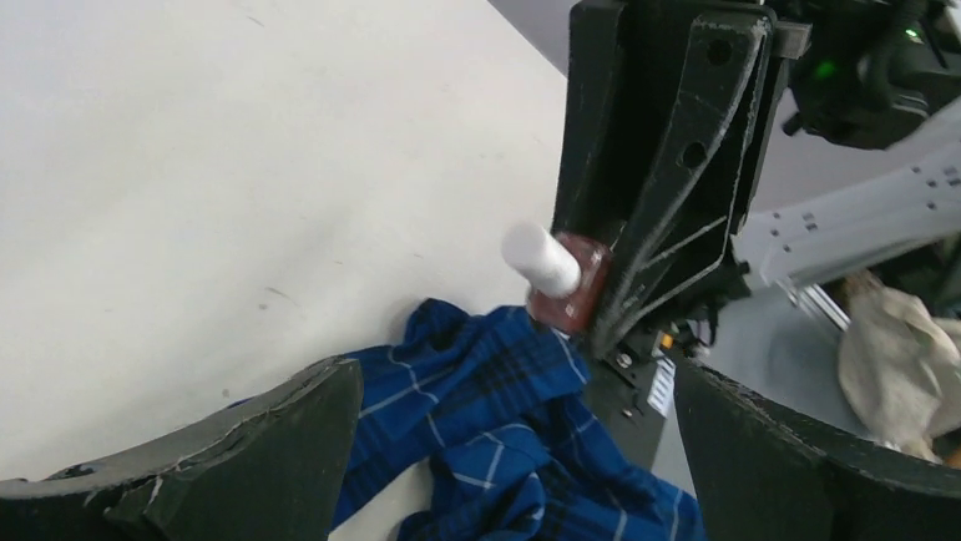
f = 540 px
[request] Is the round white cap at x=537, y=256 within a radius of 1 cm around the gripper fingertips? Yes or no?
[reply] No
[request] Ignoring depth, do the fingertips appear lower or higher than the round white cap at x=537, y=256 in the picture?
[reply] Lower
